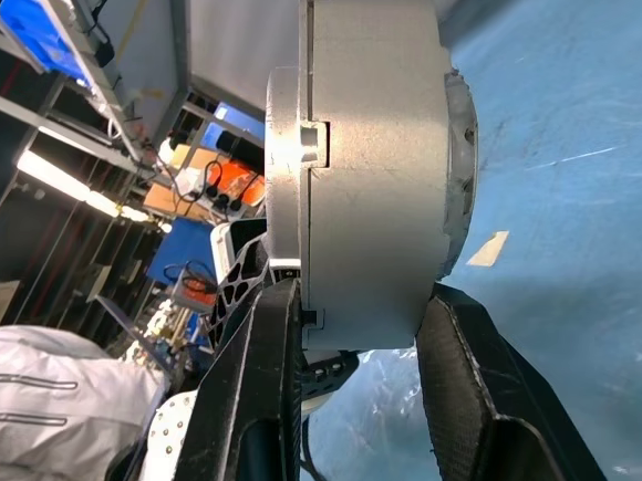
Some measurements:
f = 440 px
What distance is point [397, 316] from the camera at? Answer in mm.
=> 91 millimeters
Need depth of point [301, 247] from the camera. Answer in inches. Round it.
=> 3 inches
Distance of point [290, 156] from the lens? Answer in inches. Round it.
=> 4 inches
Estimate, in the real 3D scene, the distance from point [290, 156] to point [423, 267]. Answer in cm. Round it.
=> 3 centimeters
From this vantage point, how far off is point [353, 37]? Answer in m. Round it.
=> 0.09 meters
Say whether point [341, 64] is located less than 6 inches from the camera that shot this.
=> yes
